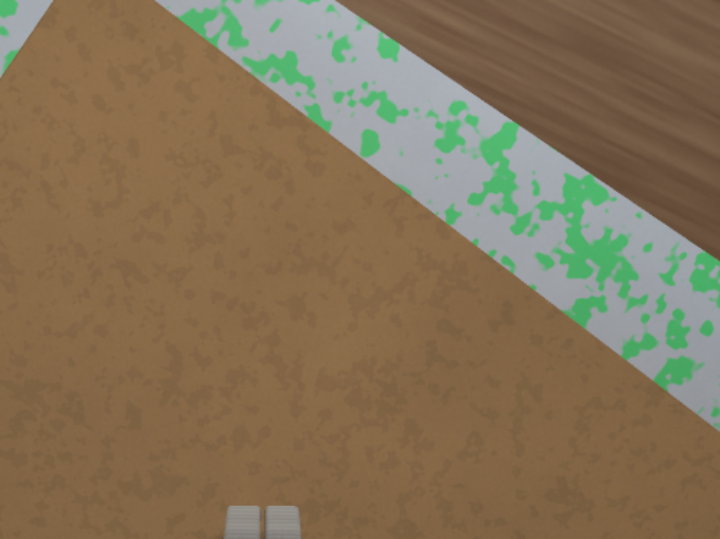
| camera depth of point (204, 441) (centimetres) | 17.4 |
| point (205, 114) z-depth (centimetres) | 16.2 |
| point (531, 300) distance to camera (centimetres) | 17.6 |
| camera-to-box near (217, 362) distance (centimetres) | 17.1 |
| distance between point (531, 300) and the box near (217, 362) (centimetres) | 7.6 |
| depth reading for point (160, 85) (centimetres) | 16.0 |
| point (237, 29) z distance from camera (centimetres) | 18.7 |
